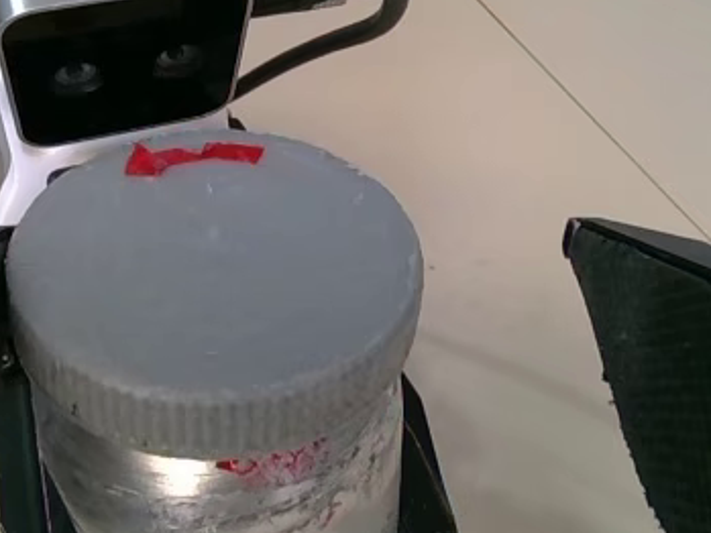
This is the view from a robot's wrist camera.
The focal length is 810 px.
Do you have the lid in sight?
Yes
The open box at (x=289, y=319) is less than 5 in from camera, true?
Not in frame
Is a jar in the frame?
Yes
